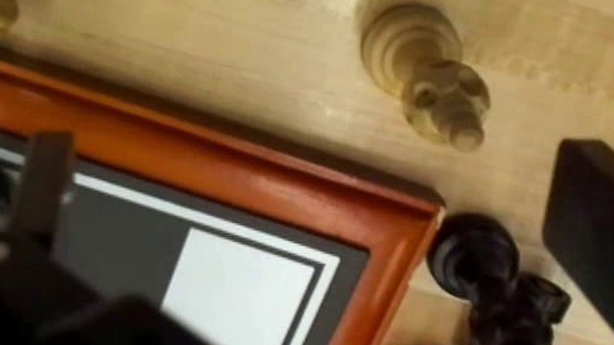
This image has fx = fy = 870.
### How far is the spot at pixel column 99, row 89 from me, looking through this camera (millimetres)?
261 millimetres

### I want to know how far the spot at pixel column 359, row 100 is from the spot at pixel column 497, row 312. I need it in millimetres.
73 millimetres

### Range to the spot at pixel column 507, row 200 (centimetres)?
29.7 centimetres

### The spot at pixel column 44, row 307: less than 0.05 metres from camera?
No

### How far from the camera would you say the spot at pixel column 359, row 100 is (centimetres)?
27.9 centimetres

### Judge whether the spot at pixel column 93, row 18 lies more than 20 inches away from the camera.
No

